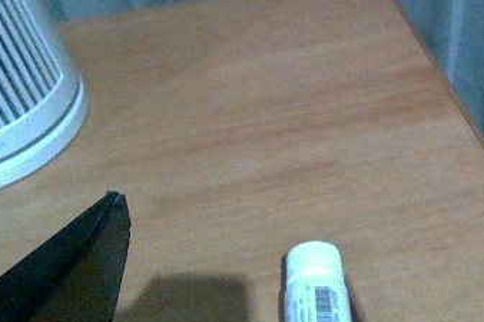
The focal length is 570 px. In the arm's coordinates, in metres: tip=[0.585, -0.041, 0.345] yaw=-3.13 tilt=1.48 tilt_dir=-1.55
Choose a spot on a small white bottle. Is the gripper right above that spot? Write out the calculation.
Small white bottle: pixel (321, 314)
Going straight down, the gripper lands: below the image
Gap right in the image ≈ -0.017 m
Gap up in the image ≈ 0.069 m
Image right, in the arm's axes = (cos(yaw), sin(yaw)) = (cos(-3.13), sin(-3.13)) = (-1.000, -0.012)
Image up, in the arm's axes = (-sin(yaw), cos(yaw)) = (0.012, -1.000)
Move = gap right × image right + gap up × image up = -0.017 × (-1.000, -0.012) + 0.069 × (0.012, -1.000) = (0.018, -0.069) m
New position = tip + move = (0.585, -0.041) + (0.018, -0.069) = (0.603, -0.110) m
Distance to move = √(0.018² + (-0.069)²) = 0.071 m
Lined up (within 0.02 m)? 0.071 ≥ 0.02, so no
